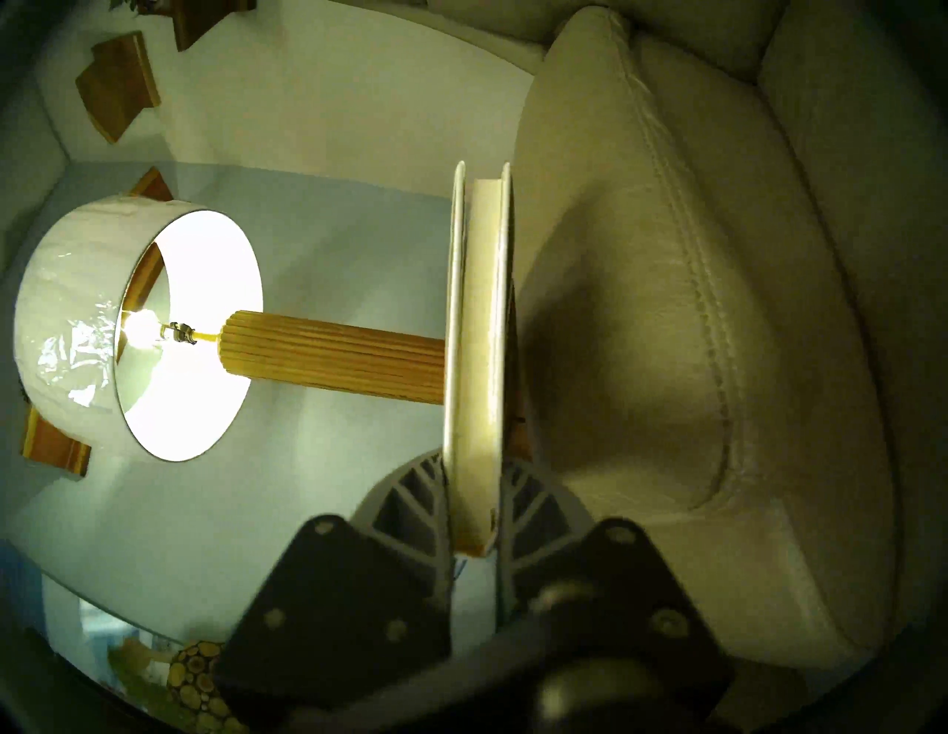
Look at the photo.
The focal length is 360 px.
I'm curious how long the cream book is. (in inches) 4.9
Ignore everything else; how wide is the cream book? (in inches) 0.7
